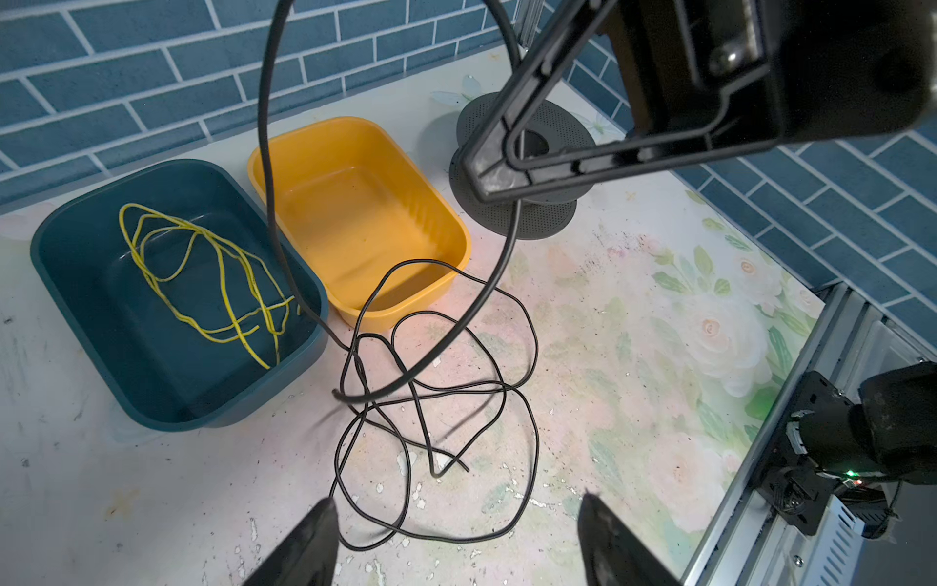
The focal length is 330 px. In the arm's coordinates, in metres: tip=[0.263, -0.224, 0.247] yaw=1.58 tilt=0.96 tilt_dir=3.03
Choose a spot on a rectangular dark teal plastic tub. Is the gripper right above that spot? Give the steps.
Rectangular dark teal plastic tub: pixel (76, 254)
Going straight down, the gripper lands at: (406, 507)
Error right in the picture: about -0.323 m
Error up in the picture: about 0.200 m
Picture right, in the arm's axes = (cos(yaw), sin(yaw)) = (cos(1.58), sin(1.58)) = (-0.009, 1.000)
Picture up, in the arm's axes = (-sin(yaw), cos(yaw)) = (-1.000, -0.009)
Move = error right * picture right + error up * picture up = -0.323 * (-0.009, 1.000) + 0.200 * (-1.000, -0.009) = (-0.197, -0.325) m
Goal = tip + move = (0.263, -0.224) + (-0.197, -0.325) = (0.066, -0.549) m
Distance to move = sqrt((-0.197)^2 + (-0.325)^2) = 0.380 m
Lined up (within 0.02 m)? 0.380 >= 0.02, so no
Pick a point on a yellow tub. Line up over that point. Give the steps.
Yellow tub: pixel (365, 213)
Going straight down, the gripper lands at: (406, 507)
Error right in the picture: about -0.074 m
Error up in the picture: about 0.315 m
Picture right, in the arm's axes = (cos(yaw), sin(yaw)) = (cos(1.58), sin(1.58)) = (-0.009, 1.000)
Picture up, in the arm's axes = (-sin(yaw), cos(yaw)) = (-1.000, -0.009)
Move = error right * picture right + error up * picture up = -0.074 * (-0.009, 1.000) + 0.315 * (-1.000, -0.009) = (-0.314, -0.077) m
Goal = tip + move = (0.263, -0.224) + (-0.314, -0.077) = (-0.051, -0.301) m
Distance to move = sqrt((-0.314)^2 + (-0.077)^2) = 0.323 m
Lined up already (within 0.02 m)? 0.323 >= 0.02, so no
